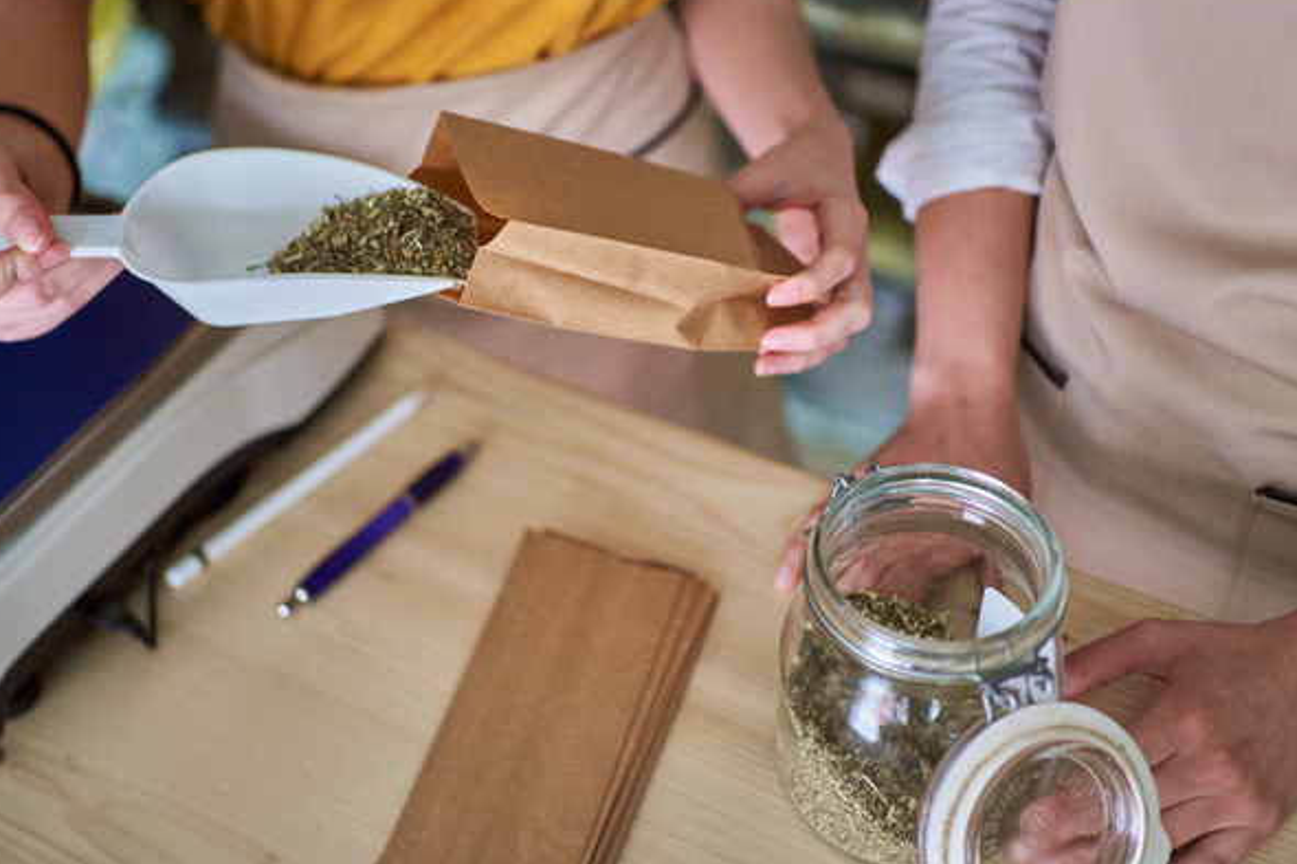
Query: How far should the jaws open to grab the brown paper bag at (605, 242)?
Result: about 7.7cm
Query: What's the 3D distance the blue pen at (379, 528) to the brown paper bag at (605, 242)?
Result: about 21.1cm
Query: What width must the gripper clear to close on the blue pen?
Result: about 1.1cm
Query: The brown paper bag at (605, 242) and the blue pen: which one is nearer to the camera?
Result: the brown paper bag
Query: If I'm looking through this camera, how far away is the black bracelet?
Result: about 91.1cm
